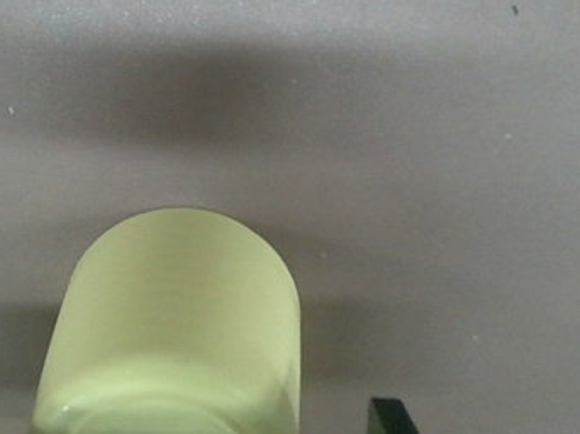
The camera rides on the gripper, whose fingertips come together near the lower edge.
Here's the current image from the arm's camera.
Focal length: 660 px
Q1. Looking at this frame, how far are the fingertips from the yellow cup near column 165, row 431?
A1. About 40 mm straight-line.

